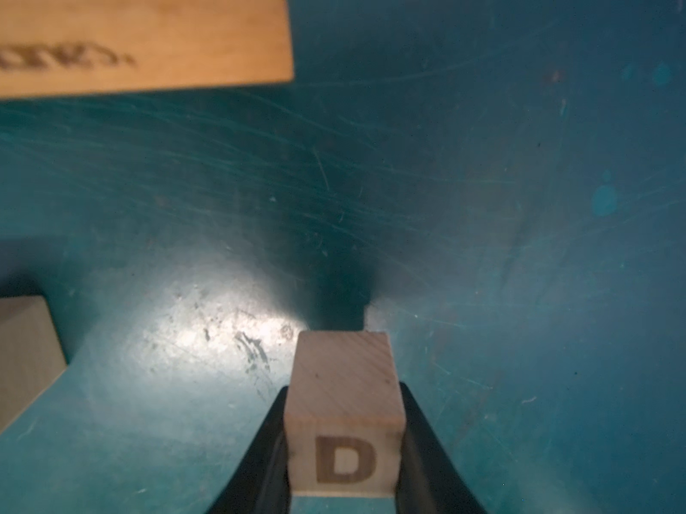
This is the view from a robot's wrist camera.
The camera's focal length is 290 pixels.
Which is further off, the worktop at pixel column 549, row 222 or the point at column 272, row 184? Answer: The worktop at pixel column 549, row 222
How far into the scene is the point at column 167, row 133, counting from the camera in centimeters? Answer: 9.2 cm
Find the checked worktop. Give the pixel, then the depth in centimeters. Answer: Checked worktop not found
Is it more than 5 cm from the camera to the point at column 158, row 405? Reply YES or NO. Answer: YES
